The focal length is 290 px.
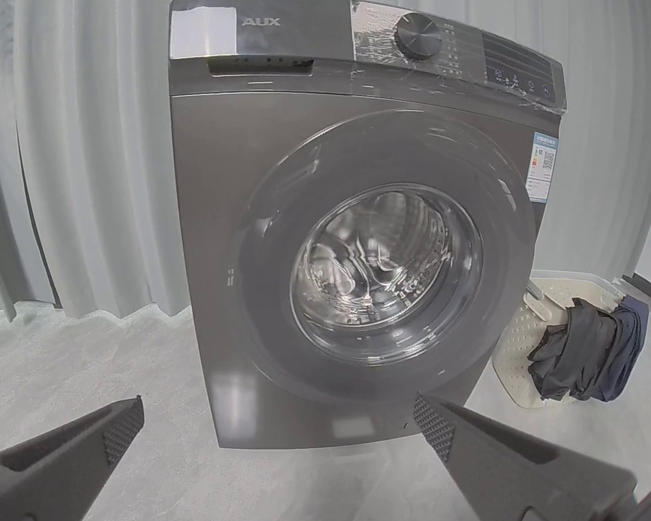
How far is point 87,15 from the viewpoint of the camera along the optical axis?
1.635 ft

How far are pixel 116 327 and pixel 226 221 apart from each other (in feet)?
2.94

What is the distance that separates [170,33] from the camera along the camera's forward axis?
0.787ft

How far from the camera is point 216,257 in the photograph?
37.0 cm

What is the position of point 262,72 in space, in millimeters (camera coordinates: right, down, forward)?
(-64, -212, 283)

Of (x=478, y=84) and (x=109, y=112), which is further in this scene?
(x=109, y=112)

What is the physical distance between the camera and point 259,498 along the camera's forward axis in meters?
0.49

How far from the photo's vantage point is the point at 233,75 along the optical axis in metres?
0.28

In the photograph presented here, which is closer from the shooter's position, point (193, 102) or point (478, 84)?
point (193, 102)

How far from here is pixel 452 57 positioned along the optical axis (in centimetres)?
31.1

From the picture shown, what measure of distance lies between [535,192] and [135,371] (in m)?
1.08

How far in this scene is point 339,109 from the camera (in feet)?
1.05

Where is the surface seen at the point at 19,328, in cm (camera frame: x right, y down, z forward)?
(-121.0, 28.8, 74.5)

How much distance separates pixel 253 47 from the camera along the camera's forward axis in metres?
0.26

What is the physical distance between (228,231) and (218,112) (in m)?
0.15

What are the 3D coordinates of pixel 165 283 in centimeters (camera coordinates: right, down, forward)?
(-56.3, 8.6, 92.2)

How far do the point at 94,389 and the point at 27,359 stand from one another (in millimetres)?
347

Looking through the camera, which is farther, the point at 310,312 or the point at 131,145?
the point at 131,145

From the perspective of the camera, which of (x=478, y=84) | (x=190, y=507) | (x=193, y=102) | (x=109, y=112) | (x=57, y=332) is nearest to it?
(x=193, y=102)

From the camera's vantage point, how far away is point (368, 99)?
0.32 meters

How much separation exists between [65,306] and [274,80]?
116.8cm

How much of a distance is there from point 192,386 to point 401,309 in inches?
24.43

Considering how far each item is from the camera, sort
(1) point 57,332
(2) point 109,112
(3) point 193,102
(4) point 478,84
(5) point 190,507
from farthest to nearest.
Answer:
(1) point 57,332 → (2) point 109,112 → (5) point 190,507 → (4) point 478,84 → (3) point 193,102
